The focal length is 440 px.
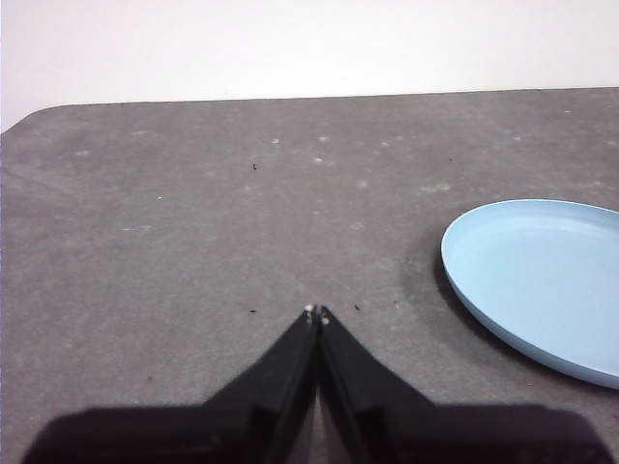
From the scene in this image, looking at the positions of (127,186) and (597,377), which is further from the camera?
(127,186)

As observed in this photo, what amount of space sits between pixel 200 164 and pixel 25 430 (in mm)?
343

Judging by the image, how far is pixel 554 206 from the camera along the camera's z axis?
38.7cm

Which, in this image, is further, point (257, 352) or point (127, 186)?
point (127, 186)

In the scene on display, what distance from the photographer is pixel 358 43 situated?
2.369ft

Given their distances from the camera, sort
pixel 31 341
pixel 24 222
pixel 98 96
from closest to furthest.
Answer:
pixel 31 341 → pixel 24 222 → pixel 98 96

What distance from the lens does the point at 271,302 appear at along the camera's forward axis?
1.035 ft

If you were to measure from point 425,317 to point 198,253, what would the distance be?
0.618 feet

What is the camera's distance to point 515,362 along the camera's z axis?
0.884 feet

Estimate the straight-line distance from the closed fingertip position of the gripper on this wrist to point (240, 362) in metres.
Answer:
0.16

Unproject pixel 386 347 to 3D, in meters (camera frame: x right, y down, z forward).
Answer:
(0.044, 0.073, 0.280)

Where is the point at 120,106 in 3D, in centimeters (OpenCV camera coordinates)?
(-31.5, -20.3, 70.8)

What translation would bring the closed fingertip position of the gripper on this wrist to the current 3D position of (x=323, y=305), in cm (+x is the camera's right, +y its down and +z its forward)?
(0.4, 2.2, 18.9)

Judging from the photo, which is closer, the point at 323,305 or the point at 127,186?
the point at 323,305

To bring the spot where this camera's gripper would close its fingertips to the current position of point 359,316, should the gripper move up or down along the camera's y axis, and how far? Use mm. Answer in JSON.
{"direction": "down", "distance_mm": 28}

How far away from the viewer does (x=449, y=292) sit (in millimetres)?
326

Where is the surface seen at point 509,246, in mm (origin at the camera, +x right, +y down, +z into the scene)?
(159, 11, 366)

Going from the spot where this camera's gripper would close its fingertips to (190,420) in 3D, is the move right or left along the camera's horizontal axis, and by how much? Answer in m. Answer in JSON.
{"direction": "left", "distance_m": 0.017}

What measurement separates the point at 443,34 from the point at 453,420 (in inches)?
30.90

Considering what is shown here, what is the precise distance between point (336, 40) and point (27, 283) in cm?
57.7

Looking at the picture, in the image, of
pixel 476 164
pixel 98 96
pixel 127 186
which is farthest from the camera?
pixel 98 96

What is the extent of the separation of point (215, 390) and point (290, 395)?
18.7cm

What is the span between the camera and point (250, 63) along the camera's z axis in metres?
0.72

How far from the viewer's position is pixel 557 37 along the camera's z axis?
0.75m

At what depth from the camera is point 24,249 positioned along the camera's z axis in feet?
1.21

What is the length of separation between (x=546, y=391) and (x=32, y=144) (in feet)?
2.06

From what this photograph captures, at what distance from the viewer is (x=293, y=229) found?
398 millimetres
